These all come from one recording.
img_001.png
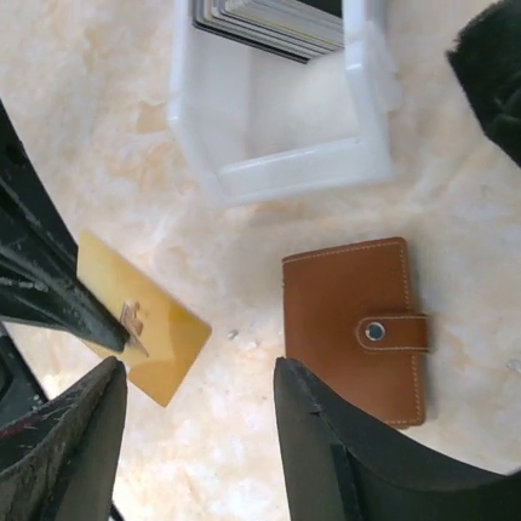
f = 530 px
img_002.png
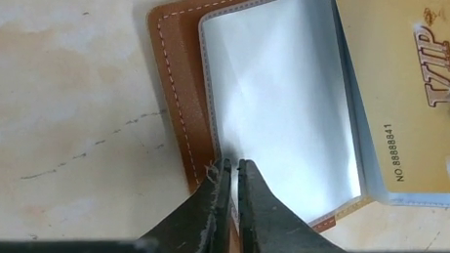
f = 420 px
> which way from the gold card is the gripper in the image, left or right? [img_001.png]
right
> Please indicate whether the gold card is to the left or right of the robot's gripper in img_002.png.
right
